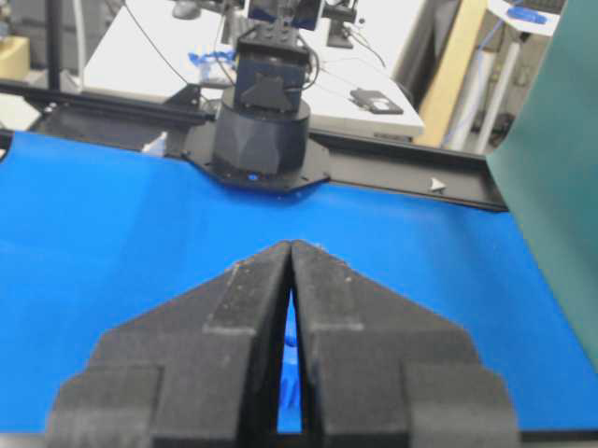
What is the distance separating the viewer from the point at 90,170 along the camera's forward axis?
64.7 cm

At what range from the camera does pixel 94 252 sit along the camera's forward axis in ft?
1.75

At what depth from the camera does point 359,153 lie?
33.73 inches

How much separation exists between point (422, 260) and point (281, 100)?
0.22m

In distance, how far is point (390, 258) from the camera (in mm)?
632

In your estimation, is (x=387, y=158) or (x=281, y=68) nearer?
(x=281, y=68)

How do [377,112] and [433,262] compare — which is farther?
[377,112]

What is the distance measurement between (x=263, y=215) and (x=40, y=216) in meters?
0.22

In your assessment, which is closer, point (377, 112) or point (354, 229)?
point (354, 229)

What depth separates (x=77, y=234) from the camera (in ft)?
1.81

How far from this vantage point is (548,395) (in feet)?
1.66

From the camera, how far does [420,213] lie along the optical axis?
712 mm

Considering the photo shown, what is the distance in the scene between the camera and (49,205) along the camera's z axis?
583mm

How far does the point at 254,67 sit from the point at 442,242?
0.905ft

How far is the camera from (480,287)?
61.5cm

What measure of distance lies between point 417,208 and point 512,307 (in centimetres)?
17.3

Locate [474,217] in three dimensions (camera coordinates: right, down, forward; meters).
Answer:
(0.213, -0.019, 0.722)

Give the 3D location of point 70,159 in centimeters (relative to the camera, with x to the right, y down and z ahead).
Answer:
(-24.4, -8.0, 66.1)

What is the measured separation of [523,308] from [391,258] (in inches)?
5.42

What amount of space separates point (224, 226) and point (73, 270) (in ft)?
0.51

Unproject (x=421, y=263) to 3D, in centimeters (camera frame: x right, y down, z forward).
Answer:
(13.2, 3.2, 63.4)
